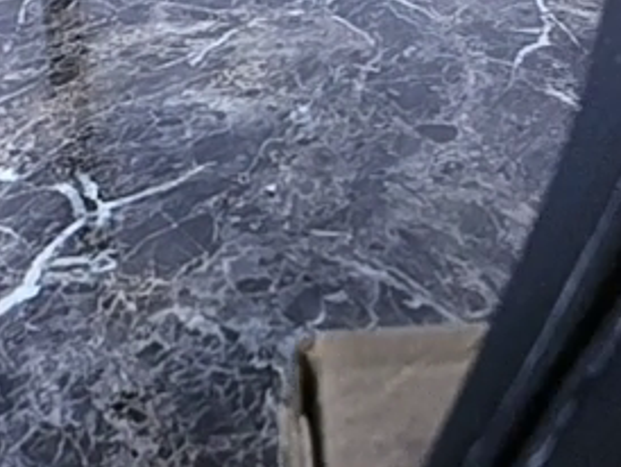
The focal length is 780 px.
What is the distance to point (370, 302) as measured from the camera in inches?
8.86

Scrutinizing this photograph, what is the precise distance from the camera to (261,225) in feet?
0.83

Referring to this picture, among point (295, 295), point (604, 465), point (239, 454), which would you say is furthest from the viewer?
point (295, 295)

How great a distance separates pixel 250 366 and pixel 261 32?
0.23 metres

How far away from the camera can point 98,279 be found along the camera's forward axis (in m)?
0.23

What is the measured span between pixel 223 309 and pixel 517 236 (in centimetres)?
10.2

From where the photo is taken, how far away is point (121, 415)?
187 mm

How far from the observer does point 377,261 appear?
0.791 ft

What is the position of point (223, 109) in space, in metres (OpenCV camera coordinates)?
(-0.036, -0.051, 0.315)

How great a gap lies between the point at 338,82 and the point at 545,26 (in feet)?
0.50

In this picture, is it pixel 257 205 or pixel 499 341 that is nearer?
pixel 499 341

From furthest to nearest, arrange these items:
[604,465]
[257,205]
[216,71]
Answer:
[216,71] → [257,205] → [604,465]

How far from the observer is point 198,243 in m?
0.24

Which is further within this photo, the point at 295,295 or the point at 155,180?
the point at 155,180

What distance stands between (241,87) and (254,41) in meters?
0.05

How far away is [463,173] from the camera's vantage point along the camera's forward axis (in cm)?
28.5

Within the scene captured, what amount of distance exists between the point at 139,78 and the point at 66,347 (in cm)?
16.7

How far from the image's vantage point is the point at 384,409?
75mm

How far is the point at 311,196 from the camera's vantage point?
0.877ft

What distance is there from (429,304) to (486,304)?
0.02 meters

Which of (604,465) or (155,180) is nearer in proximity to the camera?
(604,465)

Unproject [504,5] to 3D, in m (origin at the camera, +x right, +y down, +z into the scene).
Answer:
(0.114, -0.136, 0.440)

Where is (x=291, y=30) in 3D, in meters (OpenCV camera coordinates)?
(-0.010, -0.103, 0.388)
